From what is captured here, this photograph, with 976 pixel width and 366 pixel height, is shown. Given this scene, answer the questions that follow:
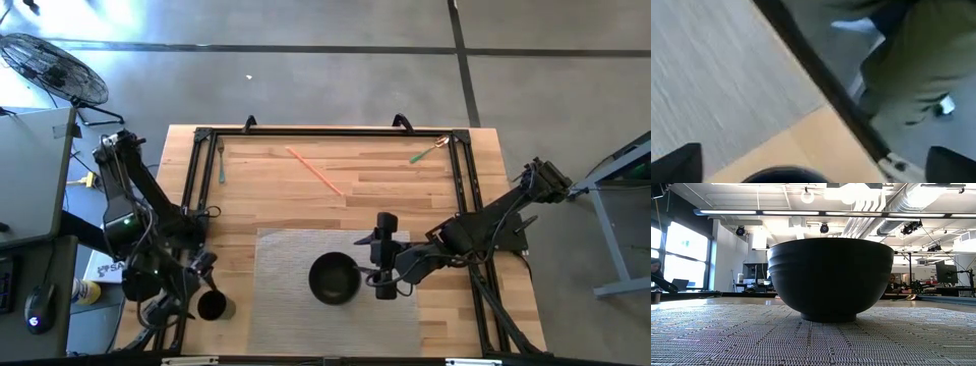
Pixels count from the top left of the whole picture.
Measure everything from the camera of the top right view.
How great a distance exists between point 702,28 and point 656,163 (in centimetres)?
31.2

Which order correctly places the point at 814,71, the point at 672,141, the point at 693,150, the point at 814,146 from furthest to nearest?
the point at 814,71
the point at 814,146
the point at 672,141
the point at 693,150

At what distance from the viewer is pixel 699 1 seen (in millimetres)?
390

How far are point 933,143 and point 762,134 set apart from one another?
38.79 inches

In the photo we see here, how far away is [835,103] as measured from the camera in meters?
0.376

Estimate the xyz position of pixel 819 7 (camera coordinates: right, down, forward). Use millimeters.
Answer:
(13, -195, 857)

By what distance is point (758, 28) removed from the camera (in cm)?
39.1

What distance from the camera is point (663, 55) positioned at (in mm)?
357

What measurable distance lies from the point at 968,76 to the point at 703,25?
56.1 cm

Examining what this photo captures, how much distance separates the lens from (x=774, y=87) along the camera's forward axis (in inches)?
14.54

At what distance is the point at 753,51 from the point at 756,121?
7.7 centimetres

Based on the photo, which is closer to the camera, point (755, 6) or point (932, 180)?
point (932, 180)

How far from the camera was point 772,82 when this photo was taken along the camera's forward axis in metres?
0.371

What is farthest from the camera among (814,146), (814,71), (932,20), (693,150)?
(932,20)

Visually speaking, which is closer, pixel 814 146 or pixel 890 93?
pixel 814 146

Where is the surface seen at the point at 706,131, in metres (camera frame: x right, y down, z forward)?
(-0.101, 0.038, 0.338)

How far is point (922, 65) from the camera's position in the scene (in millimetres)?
729

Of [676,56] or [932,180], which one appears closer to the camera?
[932,180]

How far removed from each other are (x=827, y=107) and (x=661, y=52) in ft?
0.577

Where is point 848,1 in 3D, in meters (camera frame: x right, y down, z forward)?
(0.076, -0.202, 0.838)

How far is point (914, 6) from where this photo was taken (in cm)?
77.2

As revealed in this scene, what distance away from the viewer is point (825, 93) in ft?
1.242

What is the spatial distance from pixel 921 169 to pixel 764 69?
180 millimetres
